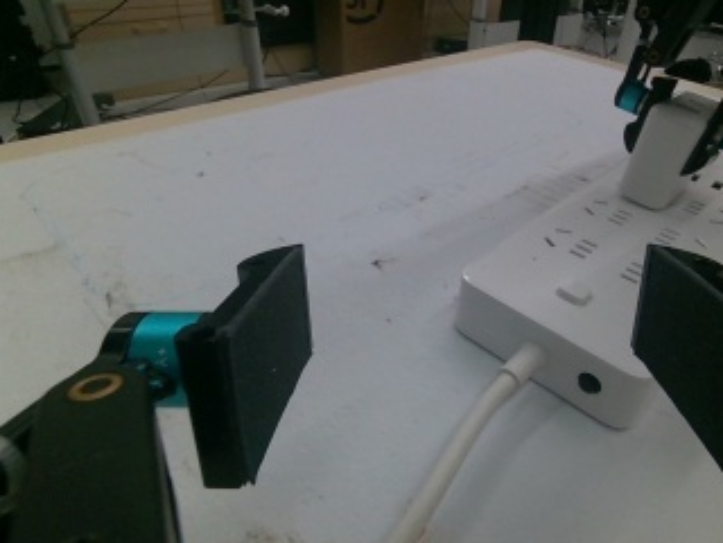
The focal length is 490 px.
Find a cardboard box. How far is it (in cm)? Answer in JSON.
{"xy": [367, 28], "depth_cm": 248.4}
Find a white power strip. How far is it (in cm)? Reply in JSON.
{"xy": [550, 288], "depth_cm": 20.8}
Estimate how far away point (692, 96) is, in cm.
26.1
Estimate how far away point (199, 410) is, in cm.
7.2
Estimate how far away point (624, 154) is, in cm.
39.9
